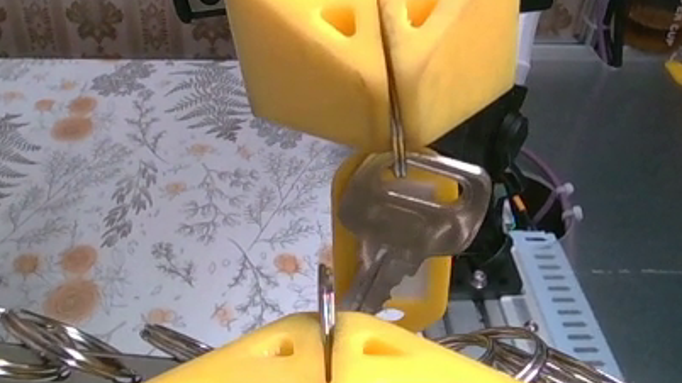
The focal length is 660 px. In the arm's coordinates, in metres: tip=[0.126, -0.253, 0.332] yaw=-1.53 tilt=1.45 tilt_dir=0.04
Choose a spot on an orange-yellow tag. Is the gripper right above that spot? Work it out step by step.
Orange-yellow tag: pixel (419, 282)
Going straight down, the gripper lands: below the image
Error right in the image: about 0.017 m
Error up in the image: about 0.022 m
Image right, in the arm's axes = (cos(yaw), sin(yaw)) = (cos(-1.53), sin(-1.53)) = (0.041, -0.999)
Image up, in the arm's axes = (-sin(yaw), cos(yaw)) = (0.999, 0.041)
Move = error right * image right + error up * image up = 0.017 * (0.041, -0.999) + 0.022 * (0.999, 0.041) = (0.023, -0.016) m
New position = tip + move = (0.126, -0.253) + (0.023, -0.016) = (0.149, -0.269) m
Length of the move = sqrt(0.023^2 + (-0.016)^2) = 0.028 m
Lined up (within 0.02 m)? 0.028 >= 0.02, so no
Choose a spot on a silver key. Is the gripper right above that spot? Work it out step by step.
Silver key: pixel (408, 205)
Going straight down, the gripper lands: below the image
Error right in the image: about 0.013 m
Error up in the image: about 0.020 m
Image right, in the arm's axes = (cos(yaw), sin(yaw)) = (cos(-1.53), sin(-1.53)) = (0.041, -0.999)
Image up, in the arm's axes = (-sin(yaw), cos(yaw)) = (0.999, 0.041)
Move = error right * image right + error up * image up = 0.013 * (0.041, -0.999) + 0.020 * (0.999, 0.041) = (0.021, -0.012) m
New position = tip + move = (0.126, -0.253) + (0.021, -0.012) = (0.147, -0.265) m
Length of the move = sqrt(0.021^2 + (-0.012)^2) = 0.024 m
Lined up (within 0.02 m)? 0.024 >= 0.02, so no
